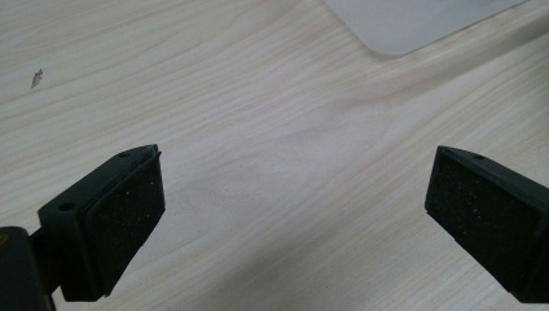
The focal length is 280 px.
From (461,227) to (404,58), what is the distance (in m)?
0.161

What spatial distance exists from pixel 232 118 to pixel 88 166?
8.8 centimetres

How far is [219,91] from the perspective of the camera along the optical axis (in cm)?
18.6

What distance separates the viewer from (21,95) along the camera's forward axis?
7.29 inches

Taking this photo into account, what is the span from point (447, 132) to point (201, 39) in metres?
0.180

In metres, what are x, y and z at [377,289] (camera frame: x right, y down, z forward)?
(0.050, 0.065, 0.135)

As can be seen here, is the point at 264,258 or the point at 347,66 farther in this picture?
the point at 347,66

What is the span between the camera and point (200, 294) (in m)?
0.133

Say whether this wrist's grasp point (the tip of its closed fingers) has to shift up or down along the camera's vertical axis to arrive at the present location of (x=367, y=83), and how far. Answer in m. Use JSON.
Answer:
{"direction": "up", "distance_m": 0.055}

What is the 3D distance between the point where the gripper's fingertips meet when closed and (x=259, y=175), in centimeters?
5.1

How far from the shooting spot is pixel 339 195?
15.5 cm

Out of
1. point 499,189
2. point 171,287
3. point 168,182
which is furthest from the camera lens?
point 168,182

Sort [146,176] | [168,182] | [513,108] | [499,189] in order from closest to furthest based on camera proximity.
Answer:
1. [499,189]
2. [146,176]
3. [168,182]
4. [513,108]

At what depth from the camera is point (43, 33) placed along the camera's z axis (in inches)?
8.29

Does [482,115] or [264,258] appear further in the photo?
[482,115]

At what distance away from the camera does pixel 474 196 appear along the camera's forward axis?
0.066 m

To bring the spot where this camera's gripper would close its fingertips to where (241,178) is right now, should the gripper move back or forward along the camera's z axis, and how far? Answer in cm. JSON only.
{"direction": "forward", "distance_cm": 4.7}

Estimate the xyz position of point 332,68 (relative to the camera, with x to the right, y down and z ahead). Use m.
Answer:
(0.041, -0.061, 0.195)

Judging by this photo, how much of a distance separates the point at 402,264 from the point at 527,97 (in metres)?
0.147

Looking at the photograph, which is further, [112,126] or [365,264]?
[112,126]

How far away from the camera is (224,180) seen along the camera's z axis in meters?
0.159

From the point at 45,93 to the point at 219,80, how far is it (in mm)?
116

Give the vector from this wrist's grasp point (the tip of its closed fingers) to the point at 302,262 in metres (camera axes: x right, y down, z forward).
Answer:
(0.004, 0.047, 0.027)

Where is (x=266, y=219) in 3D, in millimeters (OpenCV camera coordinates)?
(-4, 34, 149)

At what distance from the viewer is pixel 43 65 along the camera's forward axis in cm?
19.7

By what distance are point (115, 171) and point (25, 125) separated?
153 mm

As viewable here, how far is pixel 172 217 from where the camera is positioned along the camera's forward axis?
0.150m
